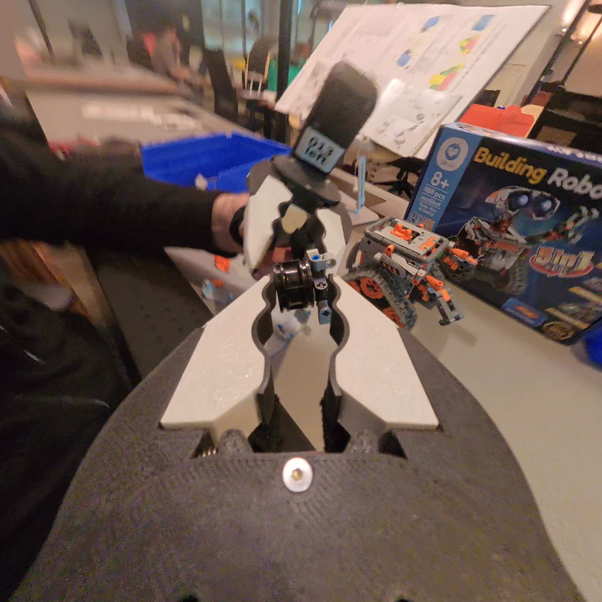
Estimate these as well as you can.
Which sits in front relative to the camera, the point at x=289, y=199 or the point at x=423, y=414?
the point at x=423, y=414
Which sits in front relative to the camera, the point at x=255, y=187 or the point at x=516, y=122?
the point at x=255, y=187
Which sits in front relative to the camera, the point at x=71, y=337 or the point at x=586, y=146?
the point at x=71, y=337
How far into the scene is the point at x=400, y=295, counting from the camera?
about 34.0 centimetres
